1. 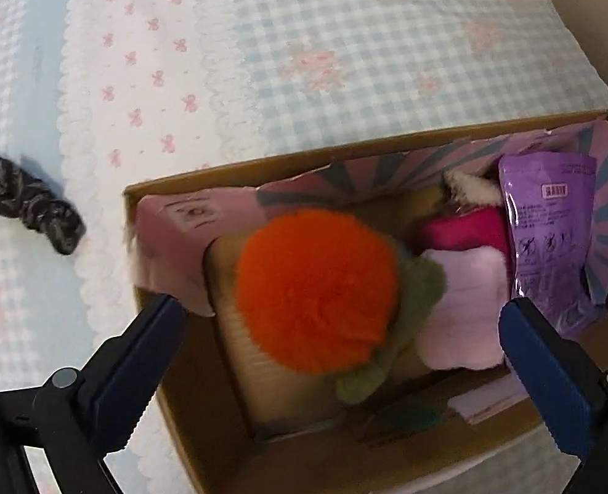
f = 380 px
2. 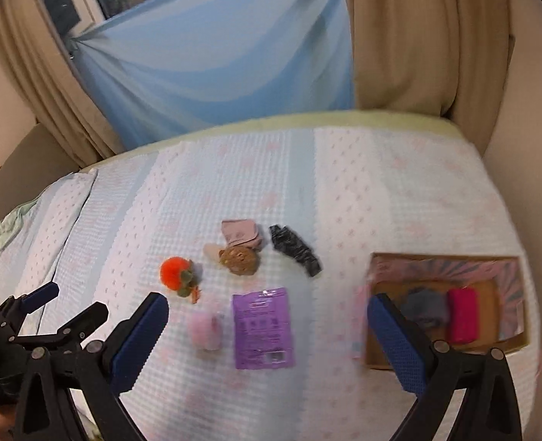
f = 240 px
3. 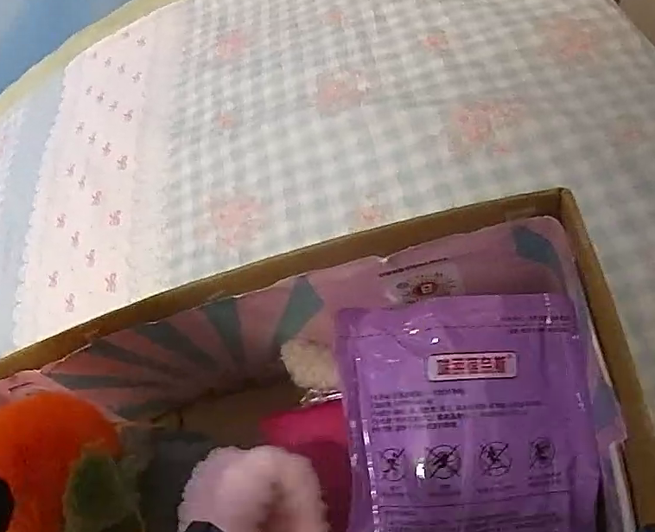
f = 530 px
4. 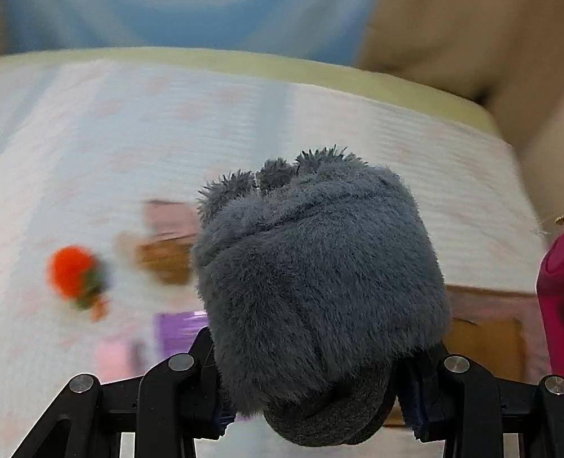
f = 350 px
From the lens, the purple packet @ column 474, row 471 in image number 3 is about 18 cm away.
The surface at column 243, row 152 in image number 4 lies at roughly 62 cm from the camera.
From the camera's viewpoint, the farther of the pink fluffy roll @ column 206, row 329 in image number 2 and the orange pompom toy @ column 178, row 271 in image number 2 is the orange pompom toy.
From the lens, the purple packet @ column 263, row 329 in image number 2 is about 40 cm away.
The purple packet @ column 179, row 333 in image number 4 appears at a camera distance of 43 cm.
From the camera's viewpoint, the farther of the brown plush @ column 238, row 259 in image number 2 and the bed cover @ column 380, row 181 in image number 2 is the bed cover.
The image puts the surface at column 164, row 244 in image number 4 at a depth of 46 cm.
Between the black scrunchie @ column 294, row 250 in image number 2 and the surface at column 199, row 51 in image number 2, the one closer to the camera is the black scrunchie @ column 294, row 250 in image number 2.
